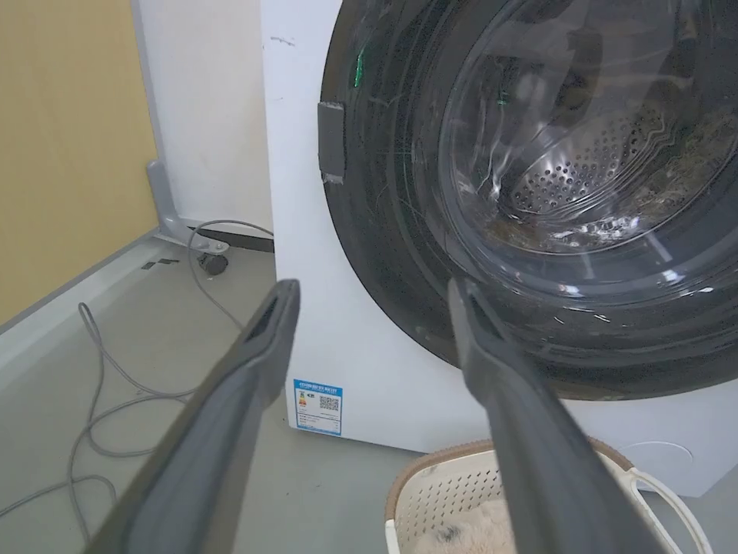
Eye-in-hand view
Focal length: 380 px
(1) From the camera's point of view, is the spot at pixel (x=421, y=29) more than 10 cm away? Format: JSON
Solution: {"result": true}
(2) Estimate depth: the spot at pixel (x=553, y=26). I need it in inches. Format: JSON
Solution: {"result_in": 10.9}
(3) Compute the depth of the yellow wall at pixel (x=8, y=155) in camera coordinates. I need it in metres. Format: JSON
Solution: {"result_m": 0.616}
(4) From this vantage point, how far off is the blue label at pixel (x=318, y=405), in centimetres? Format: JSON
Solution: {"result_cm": 53.5}
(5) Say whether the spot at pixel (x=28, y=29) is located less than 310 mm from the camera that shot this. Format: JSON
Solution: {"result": false}
